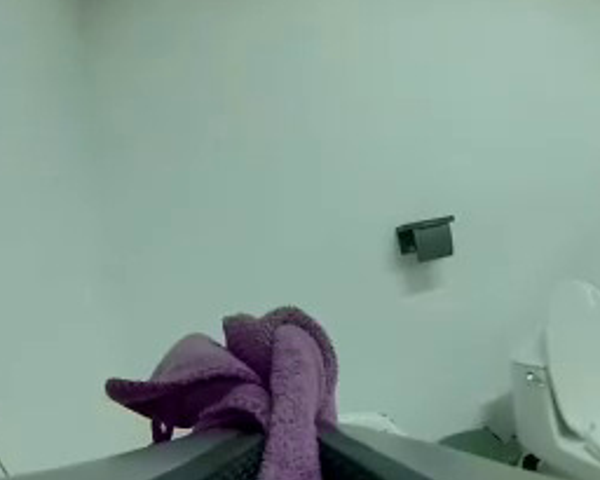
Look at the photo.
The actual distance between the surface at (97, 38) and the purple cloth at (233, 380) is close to 164 centimetres.
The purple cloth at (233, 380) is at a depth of 11 centimetres.
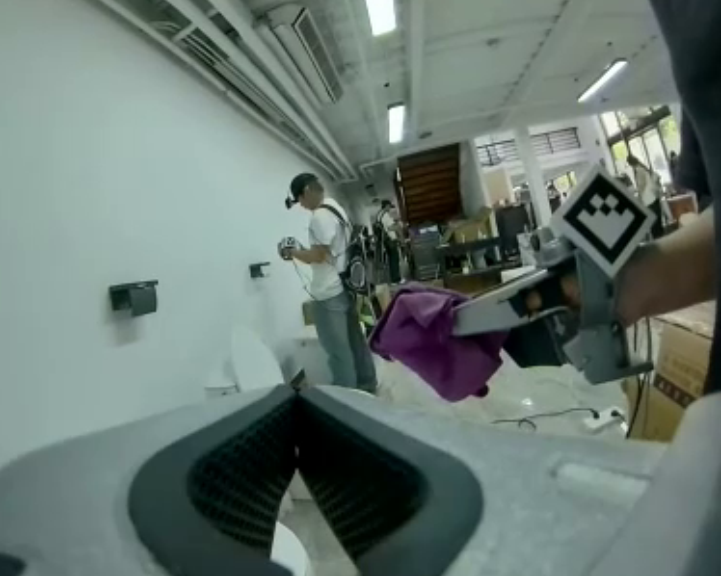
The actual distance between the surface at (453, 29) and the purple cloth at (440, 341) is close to 333 centimetres.
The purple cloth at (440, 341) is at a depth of 27 centimetres.
